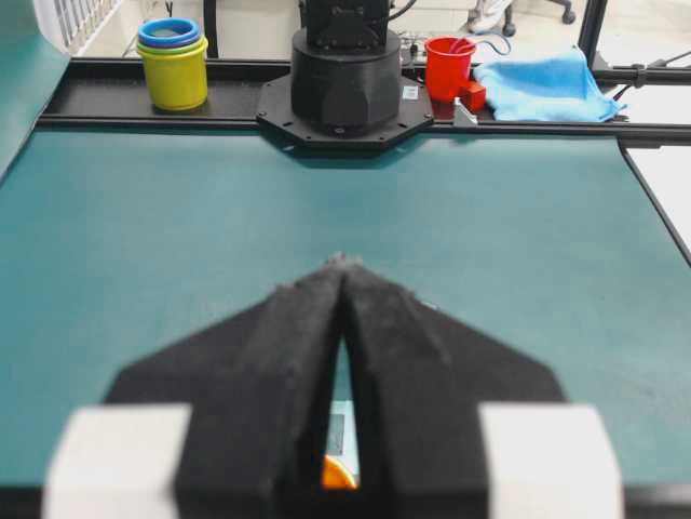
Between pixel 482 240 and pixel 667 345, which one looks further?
pixel 482 240

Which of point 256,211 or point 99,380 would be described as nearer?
point 99,380

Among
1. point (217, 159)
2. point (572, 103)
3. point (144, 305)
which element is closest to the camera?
point (144, 305)

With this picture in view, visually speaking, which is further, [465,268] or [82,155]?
[82,155]

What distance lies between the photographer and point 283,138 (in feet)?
2.685

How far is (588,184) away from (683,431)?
352mm

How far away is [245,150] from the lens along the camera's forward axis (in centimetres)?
79.1

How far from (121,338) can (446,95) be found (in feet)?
1.746

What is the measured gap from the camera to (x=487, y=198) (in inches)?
28.02

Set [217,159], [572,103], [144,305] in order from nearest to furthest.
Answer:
1. [144,305]
2. [217,159]
3. [572,103]

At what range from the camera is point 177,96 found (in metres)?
0.853

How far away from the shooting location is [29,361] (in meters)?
0.498

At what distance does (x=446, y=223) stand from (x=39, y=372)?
0.385m

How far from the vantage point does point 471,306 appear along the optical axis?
0.563 meters

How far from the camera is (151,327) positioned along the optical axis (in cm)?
53.4

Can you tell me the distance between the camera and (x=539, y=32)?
2.809 m

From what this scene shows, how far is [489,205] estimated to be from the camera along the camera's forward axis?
699mm

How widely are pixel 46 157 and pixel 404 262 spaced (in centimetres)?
43.2

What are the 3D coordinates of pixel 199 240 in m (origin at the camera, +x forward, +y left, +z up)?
(0.636, 0.124, 0.013)

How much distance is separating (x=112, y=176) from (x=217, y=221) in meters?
0.151

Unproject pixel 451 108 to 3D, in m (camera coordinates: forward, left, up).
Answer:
(0.862, -0.149, 0.183)

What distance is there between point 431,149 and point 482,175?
7.7cm

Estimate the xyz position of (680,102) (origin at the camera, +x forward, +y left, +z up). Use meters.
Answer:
(0.964, -0.490, 0.215)
